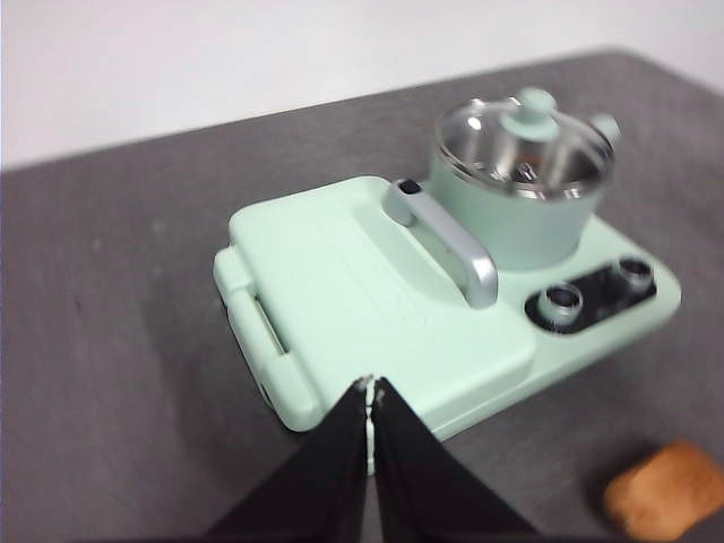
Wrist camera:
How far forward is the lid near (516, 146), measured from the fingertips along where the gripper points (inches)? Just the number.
13.9
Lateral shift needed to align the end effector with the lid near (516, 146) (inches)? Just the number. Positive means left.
-4.9
